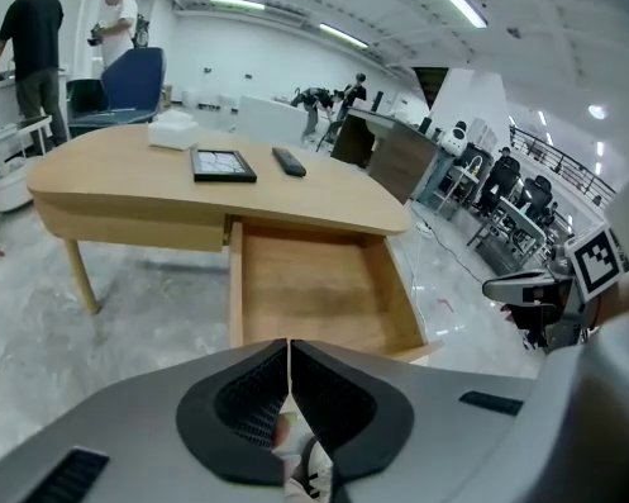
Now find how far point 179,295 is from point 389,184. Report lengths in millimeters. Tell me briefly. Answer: The distance separating point 389,184 and point 179,295 is roughly 1462 mm.
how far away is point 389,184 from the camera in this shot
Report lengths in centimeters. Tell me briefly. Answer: The z-distance from the camera to point 389,184 is 135.7 cm.
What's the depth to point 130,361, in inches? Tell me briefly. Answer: The distance from the camera to point 130,361 is 12.8 in.
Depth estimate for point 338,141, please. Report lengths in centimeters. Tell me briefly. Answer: The camera is separated from point 338,141 by 170.3 cm.
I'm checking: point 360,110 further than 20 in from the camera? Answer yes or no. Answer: Yes
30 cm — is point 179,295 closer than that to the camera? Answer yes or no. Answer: No
